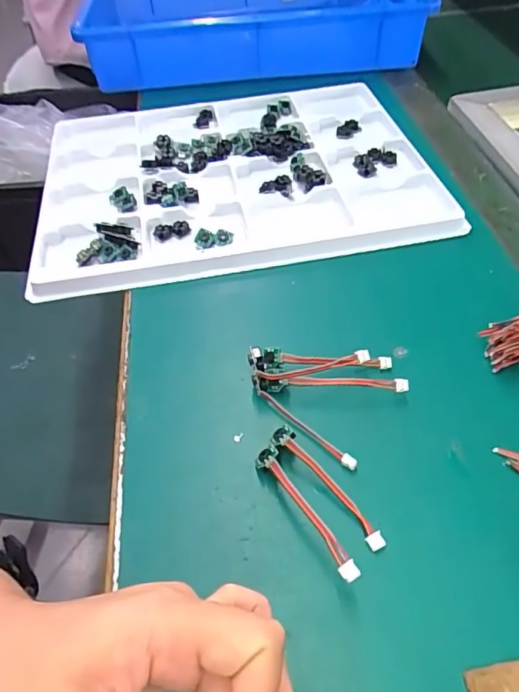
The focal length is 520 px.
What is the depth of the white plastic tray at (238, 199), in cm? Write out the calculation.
Endpoints: (27, 274), (464, 210)
Real span ≈ 43.6 cm
Span in pixels = √((464 - 27)² + (274 - 210)²) = 442 px
Depth = focal length · real span / span in pixels = 520 · 43.6 / 442 = 51.3 cm
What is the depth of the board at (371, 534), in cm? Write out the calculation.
Endpoints: (276, 431), (385, 547)
Real span ≈ 8.9 cm
Span in pixels = √((385 - 276)² + (547 - 431)²) = 159 px
Depth = focal length · real span / span in pixels = 520 · 8.9 / 159 = 29.1 cm
